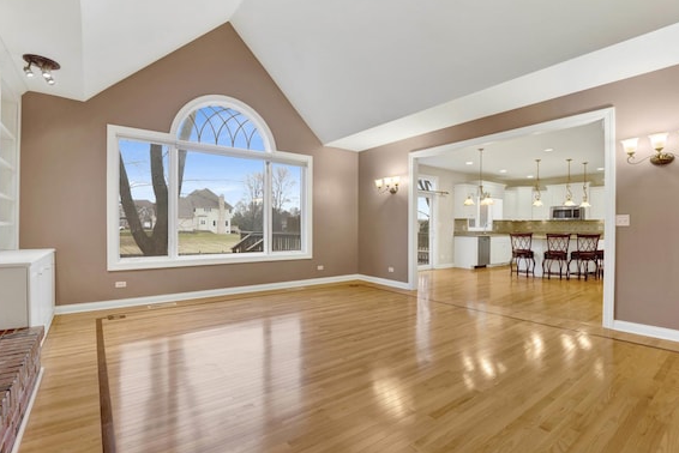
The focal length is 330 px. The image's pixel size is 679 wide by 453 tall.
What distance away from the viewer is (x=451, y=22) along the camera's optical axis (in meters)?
3.52

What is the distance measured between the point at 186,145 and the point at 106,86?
1.18 metres

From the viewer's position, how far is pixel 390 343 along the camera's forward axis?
3256 mm

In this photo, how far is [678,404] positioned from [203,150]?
6042 millimetres

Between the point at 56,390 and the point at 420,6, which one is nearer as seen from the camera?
the point at 56,390

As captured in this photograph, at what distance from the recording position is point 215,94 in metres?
5.45

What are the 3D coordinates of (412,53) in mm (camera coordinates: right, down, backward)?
(898, -2126, -4085)

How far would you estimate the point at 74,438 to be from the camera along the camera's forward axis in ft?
5.98

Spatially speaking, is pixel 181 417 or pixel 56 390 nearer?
pixel 181 417

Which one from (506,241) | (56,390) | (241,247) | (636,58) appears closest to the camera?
(56,390)

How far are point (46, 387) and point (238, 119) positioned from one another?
14.9ft

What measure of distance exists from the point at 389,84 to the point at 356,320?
3248mm

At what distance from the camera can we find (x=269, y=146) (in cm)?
606

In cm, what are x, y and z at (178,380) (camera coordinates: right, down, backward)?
(-119, 115, -250)

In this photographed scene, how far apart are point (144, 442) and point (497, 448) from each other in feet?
6.00

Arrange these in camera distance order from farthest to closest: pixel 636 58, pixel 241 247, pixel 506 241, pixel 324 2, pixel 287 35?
pixel 506 241 > pixel 241 247 > pixel 287 35 > pixel 324 2 > pixel 636 58

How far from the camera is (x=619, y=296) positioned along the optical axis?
3.58m

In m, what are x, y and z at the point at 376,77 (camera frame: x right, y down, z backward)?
(0.52, -2.10, -4.69)

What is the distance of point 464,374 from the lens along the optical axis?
8.30 ft

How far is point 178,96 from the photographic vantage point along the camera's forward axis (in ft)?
16.8

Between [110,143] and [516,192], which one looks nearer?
[110,143]

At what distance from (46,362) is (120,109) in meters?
3.36

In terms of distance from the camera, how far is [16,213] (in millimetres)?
4045
